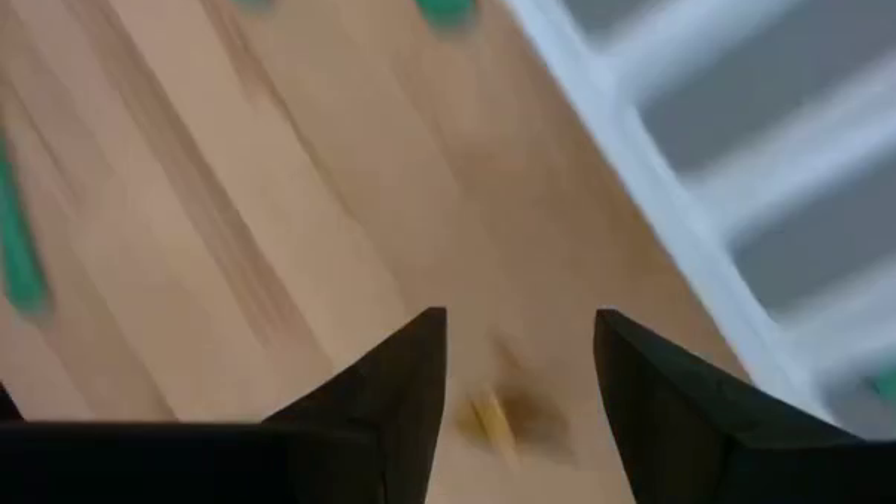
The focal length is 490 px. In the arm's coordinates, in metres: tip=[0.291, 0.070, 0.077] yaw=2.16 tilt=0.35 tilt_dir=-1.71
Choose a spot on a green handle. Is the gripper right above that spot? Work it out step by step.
Green handle: pixel (24, 278)
Where the gripper would land: (563, 262)
Error right in the image ≈ -0.277 m
Error up in the image ≈ -0.018 m
Image right, in the arm's axes = (cos(yaw), sin(yaw)) = (cos(2.16), sin(2.16)) = (-0.556, 0.831)
Image up, in the arm's axes = (-sin(yaw), cos(yaw)) = (-0.831, -0.556)
Move = error right × image right + error up × image up = -0.277 × (-0.556, 0.831) + (-0.018) × (-0.831, -0.556) = (0.169, -0.220) m
New position = tip + move = (0.291, 0.070) + (0.169, -0.220) = (0.460, -0.150) m
Length of the move = √(0.169² + (-0.220)²) = 0.277 m
Lined up (within 0.02 m)? 0.277 ≥ 0.02, so no
